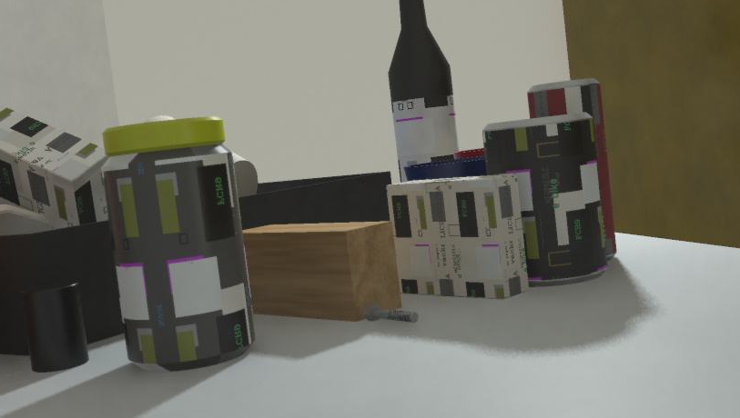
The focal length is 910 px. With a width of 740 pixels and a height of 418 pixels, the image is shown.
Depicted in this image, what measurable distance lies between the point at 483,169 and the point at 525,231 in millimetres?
109

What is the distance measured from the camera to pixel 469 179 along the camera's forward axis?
1.899 ft

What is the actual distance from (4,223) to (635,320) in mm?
448

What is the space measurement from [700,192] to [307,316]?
1.859 feet

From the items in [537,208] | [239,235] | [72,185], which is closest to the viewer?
[239,235]

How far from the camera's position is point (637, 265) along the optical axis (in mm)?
636

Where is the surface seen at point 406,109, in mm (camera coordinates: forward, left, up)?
(1084, -43, 118)

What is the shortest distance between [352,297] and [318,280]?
31mm

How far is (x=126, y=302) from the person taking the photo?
0.483m

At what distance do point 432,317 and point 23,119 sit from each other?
1.191ft

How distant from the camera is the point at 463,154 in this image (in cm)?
82.0

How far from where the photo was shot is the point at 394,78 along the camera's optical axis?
1.091m

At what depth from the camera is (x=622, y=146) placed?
3.679 feet

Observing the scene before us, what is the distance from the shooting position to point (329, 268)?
56.4 centimetres

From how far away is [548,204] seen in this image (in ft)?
1.928

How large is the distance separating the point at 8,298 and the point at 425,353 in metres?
0.275

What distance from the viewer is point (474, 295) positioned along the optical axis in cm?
58.6

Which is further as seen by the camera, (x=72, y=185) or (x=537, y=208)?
(x=72, y=185)

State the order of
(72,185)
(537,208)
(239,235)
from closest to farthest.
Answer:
1. (239,235)
2. (537,208)
3. (72,185)

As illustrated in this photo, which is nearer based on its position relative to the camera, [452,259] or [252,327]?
[252,327]

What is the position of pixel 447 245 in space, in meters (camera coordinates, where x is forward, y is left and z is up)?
(0.597, -0.051, -0.024)

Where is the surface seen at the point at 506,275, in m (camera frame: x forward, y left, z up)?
(0.573, -0.086, -0.042)

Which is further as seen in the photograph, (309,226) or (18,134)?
(18,134)
